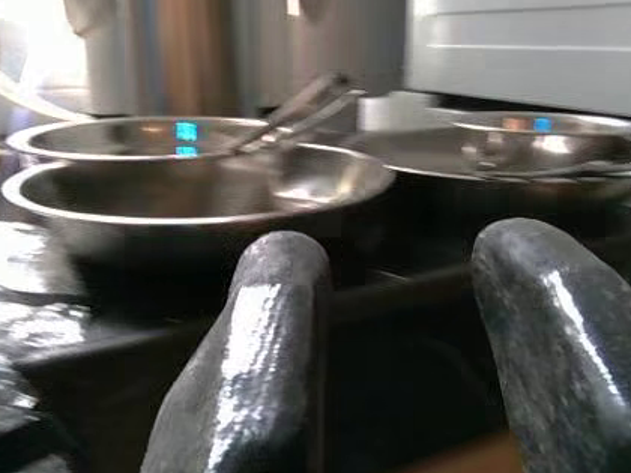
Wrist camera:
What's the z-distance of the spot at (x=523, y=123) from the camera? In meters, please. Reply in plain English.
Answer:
The image puts the spot at (x=523, y=123) at a depth of 0.41 metres.
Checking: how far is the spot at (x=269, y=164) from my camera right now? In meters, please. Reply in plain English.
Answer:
Judging by eye, the spot at (x=269, y=164) is 0.32 metres from the camera.
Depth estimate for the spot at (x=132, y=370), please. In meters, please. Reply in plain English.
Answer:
The estimated depth of the spot at (x=132, y=370) from the camera is 0.20 metres.
